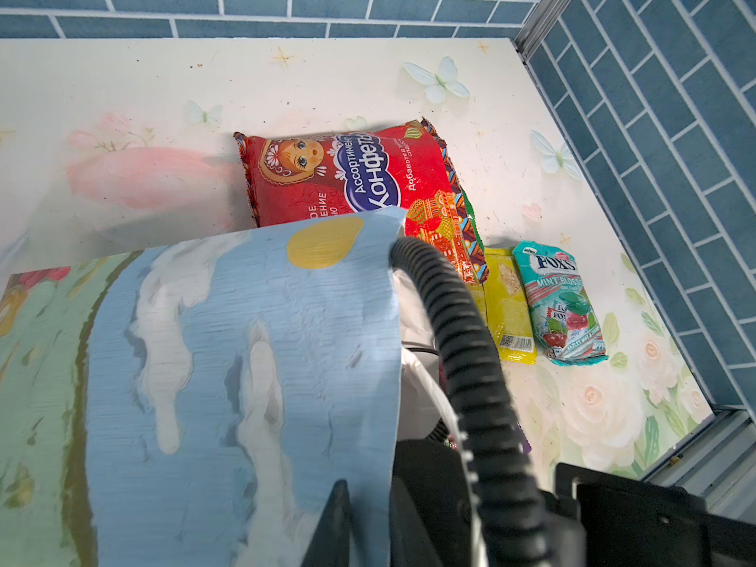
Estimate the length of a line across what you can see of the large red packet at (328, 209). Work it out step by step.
Real span ≈ 23.0 cm
Edges: (253, 215), (466, 200)
Apparent span = √((466 - 253)² + (215 - 200)²) = 214 px
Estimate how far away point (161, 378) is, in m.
0.12
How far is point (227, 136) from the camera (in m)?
0.38
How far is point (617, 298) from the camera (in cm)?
50.3
